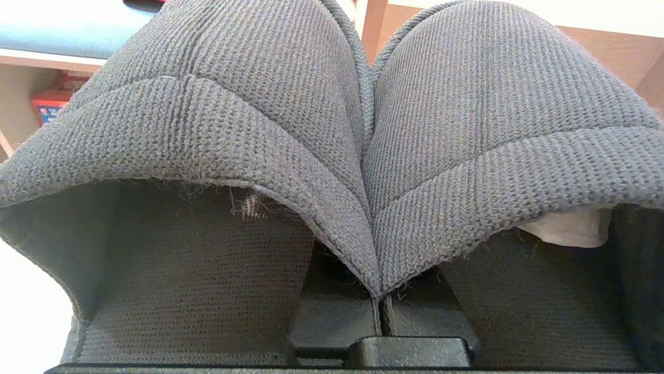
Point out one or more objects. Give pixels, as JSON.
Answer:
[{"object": "slippers", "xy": [363, 130]}]

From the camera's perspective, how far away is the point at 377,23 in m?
0.624

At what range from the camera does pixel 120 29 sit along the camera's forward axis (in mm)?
653
